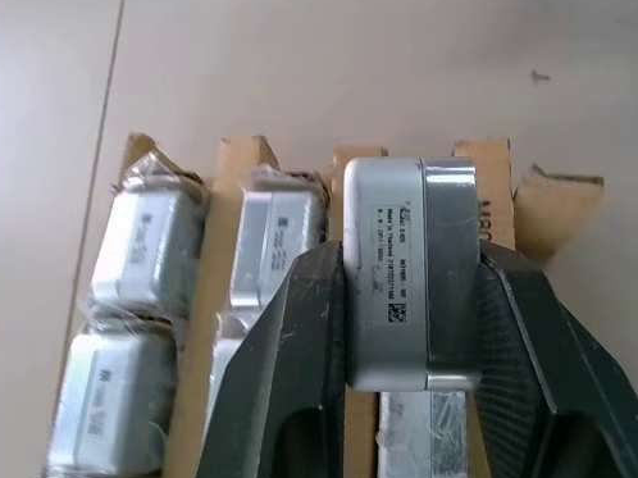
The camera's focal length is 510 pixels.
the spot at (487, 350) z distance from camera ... 78 millimetres.
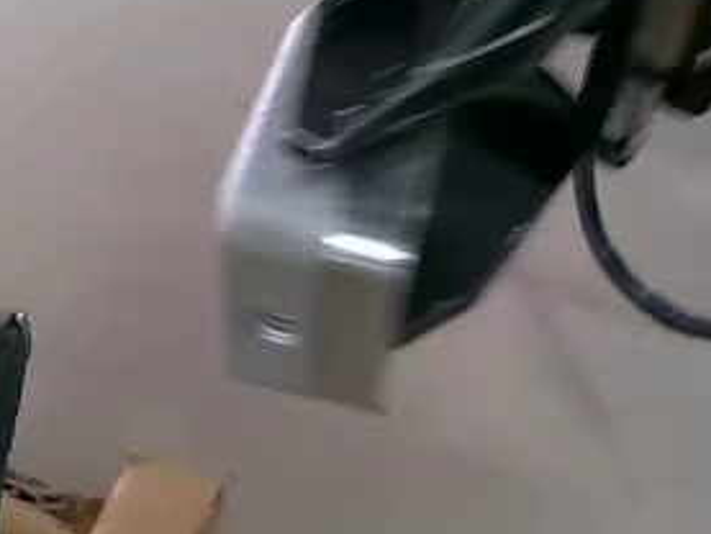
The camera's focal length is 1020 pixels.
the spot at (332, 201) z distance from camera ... 112 millimetres.
